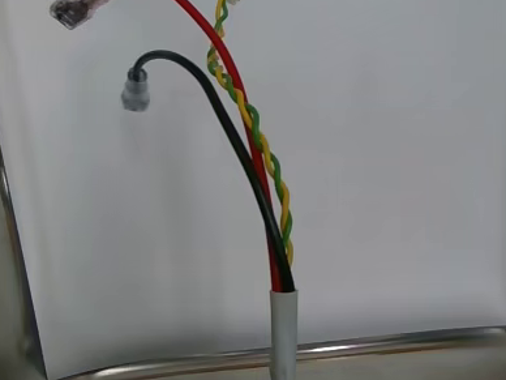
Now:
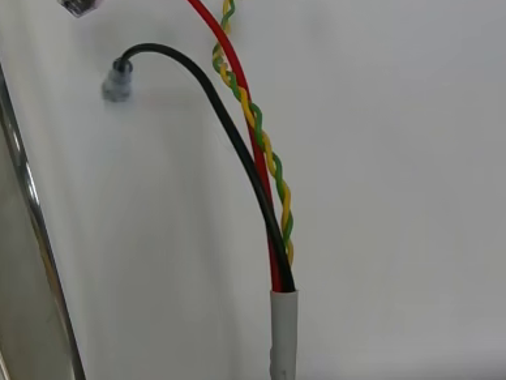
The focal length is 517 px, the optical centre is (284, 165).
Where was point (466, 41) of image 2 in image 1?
[381, 7]
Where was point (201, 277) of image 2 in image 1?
[145, 212]
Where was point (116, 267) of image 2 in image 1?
[68, 198]
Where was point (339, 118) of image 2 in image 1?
[271, 70]
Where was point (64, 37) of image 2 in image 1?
out of view
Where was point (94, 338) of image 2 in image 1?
[45, 267]
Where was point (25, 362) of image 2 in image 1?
out of view
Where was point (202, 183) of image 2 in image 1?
[148, 123]
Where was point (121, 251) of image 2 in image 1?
[73, 184]
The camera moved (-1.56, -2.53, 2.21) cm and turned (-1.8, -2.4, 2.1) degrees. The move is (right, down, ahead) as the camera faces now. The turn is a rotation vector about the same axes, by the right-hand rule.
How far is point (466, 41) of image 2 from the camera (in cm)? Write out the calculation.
In image 1: (381, 7)
Lens distortion: small
With the camera's turn undone = (381, 7) rotated by (1.8, 2.4, -2.1) degrees = (398, -16)
Disparity in x = 398 - 466 = -68 px
Pixels from centre = 398 - 284 = 114 px
Depth = (focal length × move right - pixels from centre × move ahead) / disparity = (517 × (-1.56) - 114 × 2.21) / (-68) = (-806.52 - 251.94) / (-68) = -1058.46 / (-68) = 15.6 cm
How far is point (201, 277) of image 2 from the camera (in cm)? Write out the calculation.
In image 1: (145, 212)
Lens distortion: small
With the camera's turn undone = (145, 212) rotated by (1.8, 2.4, -2.1) degrees = (170, 200)
Disparity in y = 200 - 277 = -77 px
Pixels from centre = 200 - 165 = 35 px
Depth = (focal length × move down - pixels from centre × move ahead) / disparity = (517 × (-2.53) - 35 × 2.21) / (-77) = (-1308.01 - 77.35) / (-77) = -1385.36 / (-77) = 18.0 cm
